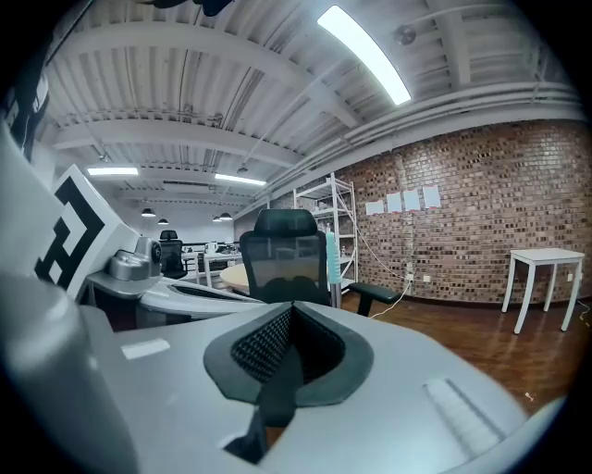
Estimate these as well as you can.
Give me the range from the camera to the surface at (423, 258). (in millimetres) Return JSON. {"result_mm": 1573}
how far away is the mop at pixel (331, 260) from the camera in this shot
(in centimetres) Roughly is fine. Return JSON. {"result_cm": 26}
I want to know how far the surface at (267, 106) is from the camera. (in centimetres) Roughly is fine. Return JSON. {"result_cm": 168}
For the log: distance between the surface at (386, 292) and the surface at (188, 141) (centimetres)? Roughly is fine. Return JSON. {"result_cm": 297}
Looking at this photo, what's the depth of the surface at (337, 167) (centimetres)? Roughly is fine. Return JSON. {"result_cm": 269}
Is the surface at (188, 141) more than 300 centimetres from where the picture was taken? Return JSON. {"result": false}
